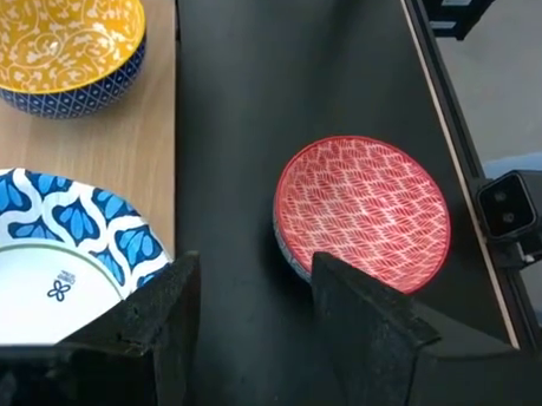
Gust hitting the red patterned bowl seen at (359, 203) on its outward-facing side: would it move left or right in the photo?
left
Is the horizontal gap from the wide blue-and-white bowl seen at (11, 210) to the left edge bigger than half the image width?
no
